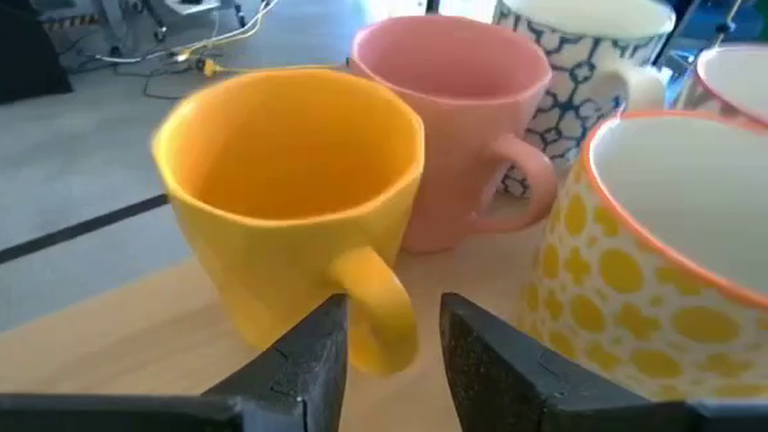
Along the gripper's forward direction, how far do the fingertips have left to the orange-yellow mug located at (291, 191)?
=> 3.6 in
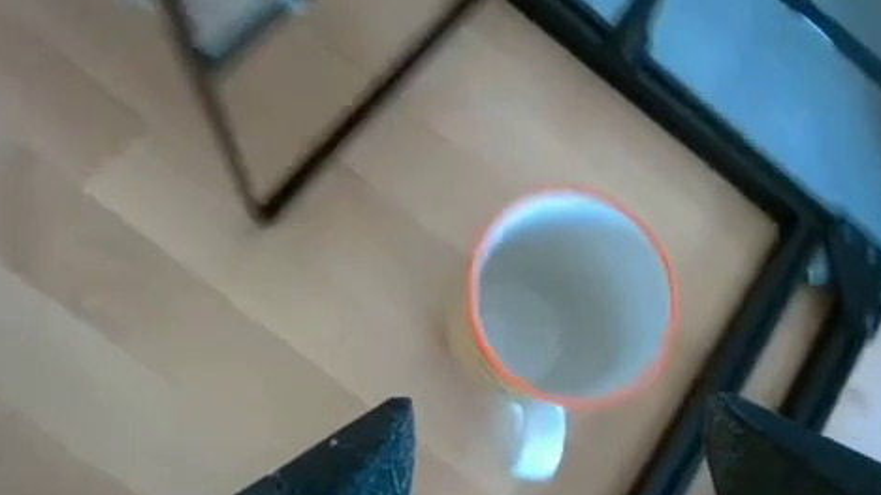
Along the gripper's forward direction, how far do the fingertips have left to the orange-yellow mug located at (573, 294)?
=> 7.4 in
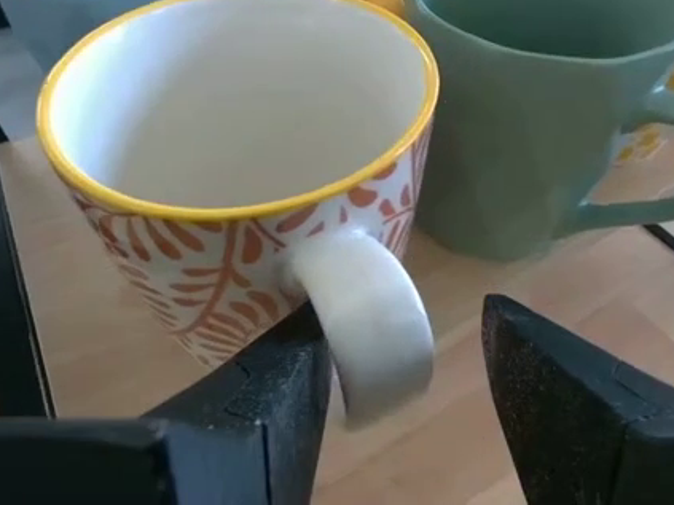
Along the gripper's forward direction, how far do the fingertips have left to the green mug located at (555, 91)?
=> 1.8 in
